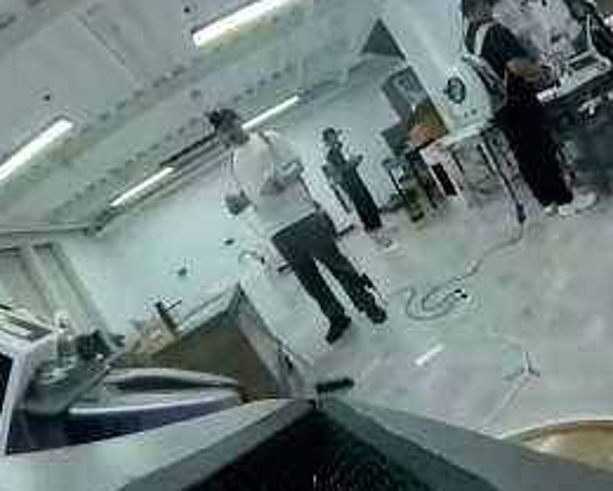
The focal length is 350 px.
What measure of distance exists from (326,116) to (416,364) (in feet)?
12.230

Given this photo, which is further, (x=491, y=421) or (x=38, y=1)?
(x=38, y=1)

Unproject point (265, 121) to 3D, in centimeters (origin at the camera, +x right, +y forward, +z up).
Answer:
(-56.0, 458.5, 166.5)

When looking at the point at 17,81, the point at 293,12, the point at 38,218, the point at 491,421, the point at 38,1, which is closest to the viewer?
the point at 491,421

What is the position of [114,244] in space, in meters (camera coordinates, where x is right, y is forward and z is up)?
(-2.719, 4.684, -0.003)

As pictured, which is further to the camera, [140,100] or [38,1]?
[140,100]

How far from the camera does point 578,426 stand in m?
0.487

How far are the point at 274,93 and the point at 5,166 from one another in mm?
3252

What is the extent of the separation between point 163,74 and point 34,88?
1.407m

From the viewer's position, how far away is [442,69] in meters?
3.547

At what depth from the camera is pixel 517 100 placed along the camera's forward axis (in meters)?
2.017

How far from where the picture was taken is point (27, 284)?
4.398 m

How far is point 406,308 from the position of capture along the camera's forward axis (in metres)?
2.462

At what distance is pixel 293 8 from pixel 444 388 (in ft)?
12.816

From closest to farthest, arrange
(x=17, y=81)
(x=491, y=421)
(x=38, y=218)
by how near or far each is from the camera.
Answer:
(x=491, y=421)
(x=17, y=81)
(x=38, y=218)

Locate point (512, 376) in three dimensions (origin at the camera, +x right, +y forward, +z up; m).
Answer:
(0.837, 1.288, -0.543)

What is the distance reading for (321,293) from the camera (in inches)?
101.74

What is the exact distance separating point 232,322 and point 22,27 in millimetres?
2239

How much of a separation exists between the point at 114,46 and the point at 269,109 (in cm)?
229.4

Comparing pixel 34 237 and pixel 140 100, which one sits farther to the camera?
pixel 34 237

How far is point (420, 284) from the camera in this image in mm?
2703

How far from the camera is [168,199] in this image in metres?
4.669

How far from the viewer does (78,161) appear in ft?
12.396
